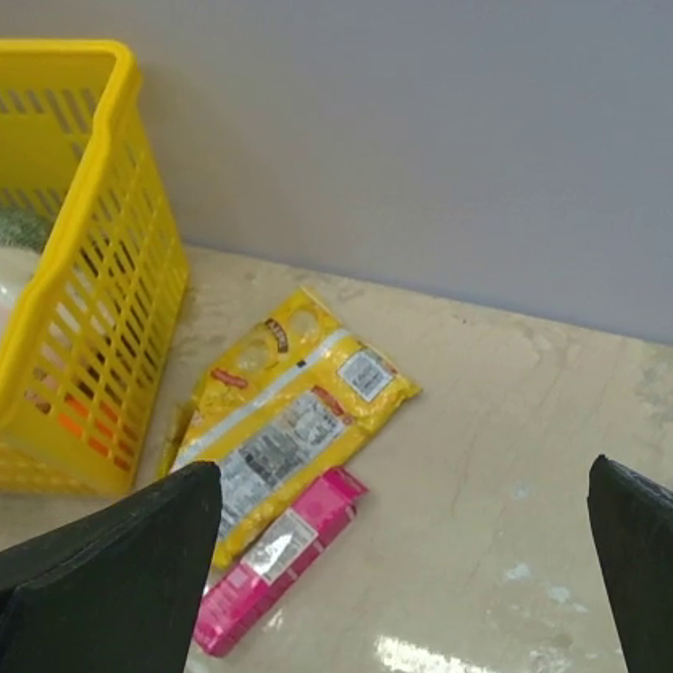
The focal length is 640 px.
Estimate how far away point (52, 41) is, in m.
0.477
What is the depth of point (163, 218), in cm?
57.9
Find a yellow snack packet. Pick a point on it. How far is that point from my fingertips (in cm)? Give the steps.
Where the fingertips would meet: at (402, 473), depth ~ 14.9 cm
Yellow snack packet: at (300, 394), depth ~ 57.7 cm
Forward = object depth - fingertip depth = 57.7 - 14.9 = 42.8 cm
Right of the fingertips ~ -9.6 cm
Down from the fingertips ~ -2.0 cm
Total distance = sqrt(forward**2 + right**2 + down**2) = sqrt(42.8**2 + (-9.6)**2 + (-2.0)**2) = 43.9 cm
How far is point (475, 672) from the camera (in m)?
0.489
